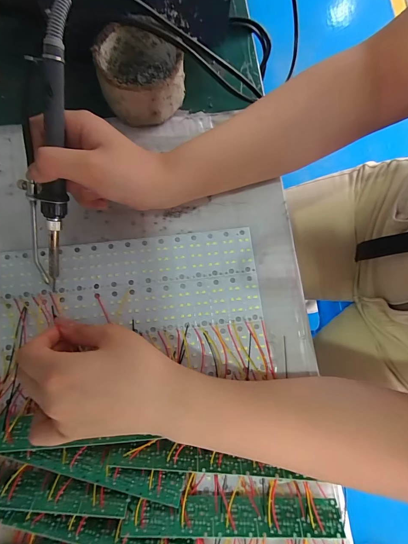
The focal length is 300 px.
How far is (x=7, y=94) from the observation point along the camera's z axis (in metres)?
0.303

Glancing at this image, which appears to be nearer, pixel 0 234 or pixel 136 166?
pixel 136 166

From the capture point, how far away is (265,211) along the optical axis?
306 millimetres

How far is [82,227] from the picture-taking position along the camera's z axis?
28.8 centimetres

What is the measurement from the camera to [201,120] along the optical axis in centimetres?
31.9

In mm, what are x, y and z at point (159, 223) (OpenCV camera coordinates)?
(-44, -48, 294)

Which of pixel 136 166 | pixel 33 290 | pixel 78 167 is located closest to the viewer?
pixel 78 167

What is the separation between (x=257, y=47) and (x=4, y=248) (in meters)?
0.363

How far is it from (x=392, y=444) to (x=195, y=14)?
41.7cm

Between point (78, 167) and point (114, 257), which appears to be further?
point (114, 257)

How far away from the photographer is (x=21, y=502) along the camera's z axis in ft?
0.722

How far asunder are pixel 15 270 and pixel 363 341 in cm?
47.8

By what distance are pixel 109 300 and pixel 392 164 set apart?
0.458m

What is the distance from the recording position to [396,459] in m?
0.221

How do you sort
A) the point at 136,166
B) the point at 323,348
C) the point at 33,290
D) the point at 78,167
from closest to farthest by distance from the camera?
the point at 78,167 → the point at 136,166 → the point at 33,290 → the point at 323,348

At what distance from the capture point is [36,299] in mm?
271

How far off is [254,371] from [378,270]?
0.242 metres

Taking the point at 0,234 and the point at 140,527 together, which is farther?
the point at 0,234

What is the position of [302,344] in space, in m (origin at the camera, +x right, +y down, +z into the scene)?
(0.093, 0.069, 0.285)

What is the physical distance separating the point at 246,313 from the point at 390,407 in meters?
0.137

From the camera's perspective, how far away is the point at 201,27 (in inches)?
12.22

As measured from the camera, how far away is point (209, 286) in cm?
28.6

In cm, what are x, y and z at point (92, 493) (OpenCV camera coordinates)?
(-8.7, 17.3, 23.2)
